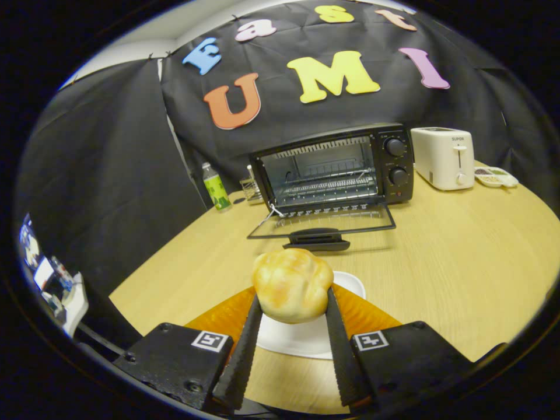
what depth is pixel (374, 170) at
I'd estimate 13.3 in.
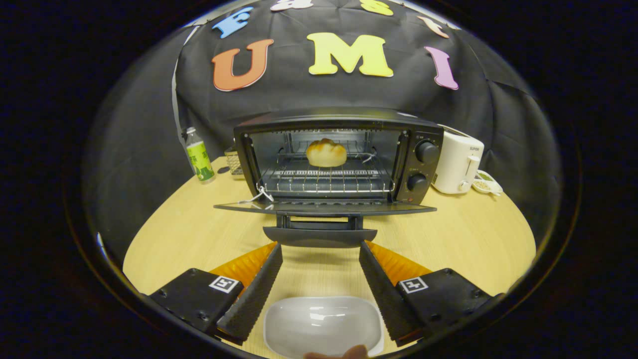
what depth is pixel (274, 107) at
I'd estimate 21.5 in.
